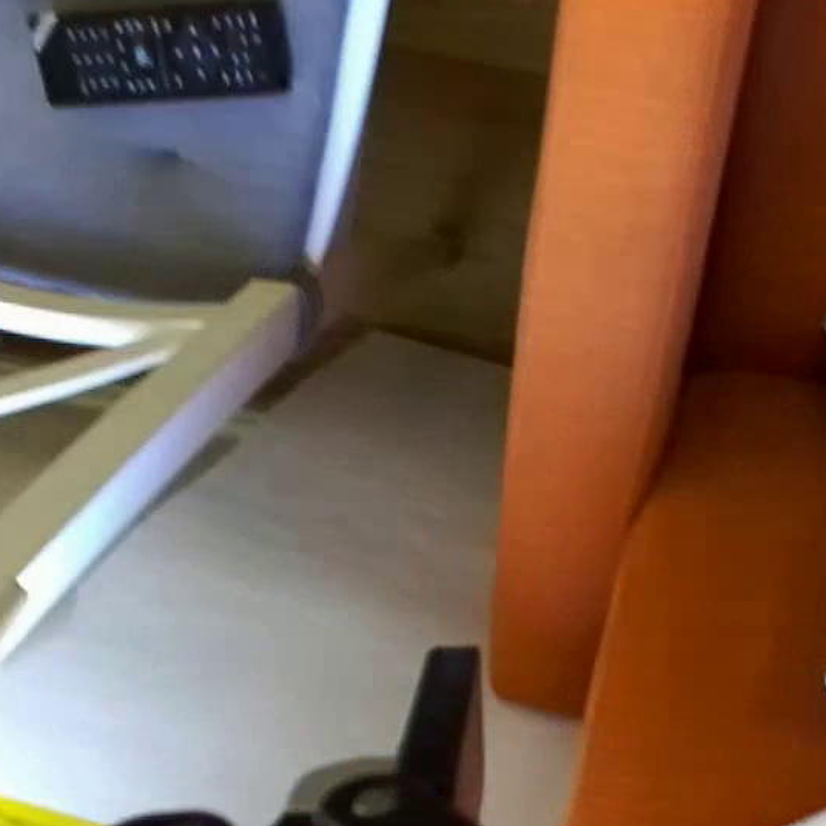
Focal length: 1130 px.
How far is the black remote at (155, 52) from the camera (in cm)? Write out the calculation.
Physical span ≈ 15.9 cm
Endpoints: (37, 62), (287, 43)
Span in pixels = √((287 - 37)² + (62 - 43)²) = 251 px
Distance from the camera = focal length × physical span / span in pixels = 1130 × 15.9 / 251 = 71.6 cm
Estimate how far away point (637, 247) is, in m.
0.55
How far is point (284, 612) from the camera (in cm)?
75.8
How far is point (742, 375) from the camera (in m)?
0.76
